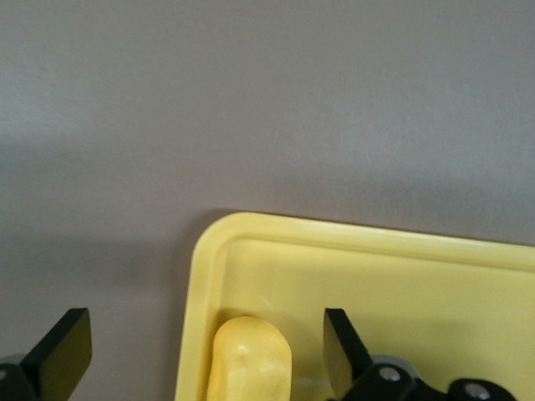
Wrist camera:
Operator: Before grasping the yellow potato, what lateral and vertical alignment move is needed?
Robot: 2.1 centimeters to the right, 8.2 centimeters down.
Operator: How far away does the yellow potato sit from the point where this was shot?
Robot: 26.2 centimeters.
